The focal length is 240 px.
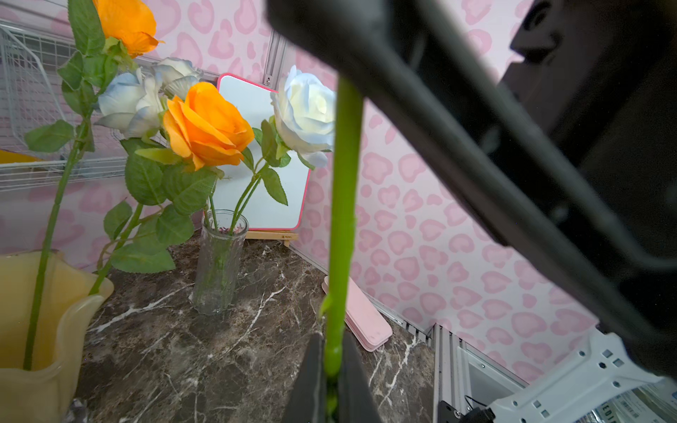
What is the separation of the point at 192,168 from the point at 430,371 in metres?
0.65

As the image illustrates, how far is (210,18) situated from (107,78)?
32.3cm

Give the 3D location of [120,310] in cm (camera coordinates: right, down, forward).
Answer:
(-38.6, 17.1, 43.5)

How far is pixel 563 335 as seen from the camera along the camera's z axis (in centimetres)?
58.6

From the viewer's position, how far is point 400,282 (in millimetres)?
728

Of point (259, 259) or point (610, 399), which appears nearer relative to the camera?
point (610, 399)

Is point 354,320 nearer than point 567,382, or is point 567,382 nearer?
point 567,382

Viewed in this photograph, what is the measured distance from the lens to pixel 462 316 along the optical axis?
0.68m

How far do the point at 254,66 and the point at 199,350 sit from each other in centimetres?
62.0

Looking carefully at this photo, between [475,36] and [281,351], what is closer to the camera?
[281,351]

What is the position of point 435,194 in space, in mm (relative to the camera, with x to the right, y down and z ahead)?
(276, -42, 624)

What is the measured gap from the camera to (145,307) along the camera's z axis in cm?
45.5

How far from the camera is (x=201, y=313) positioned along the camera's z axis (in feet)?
1.57

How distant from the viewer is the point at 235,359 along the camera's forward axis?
17.16 inches

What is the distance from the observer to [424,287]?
27.54 inches

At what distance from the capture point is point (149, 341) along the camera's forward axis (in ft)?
1.35

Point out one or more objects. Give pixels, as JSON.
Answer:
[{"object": "clear vase", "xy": [219, 263]}]

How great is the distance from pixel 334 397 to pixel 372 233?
2.194 ft
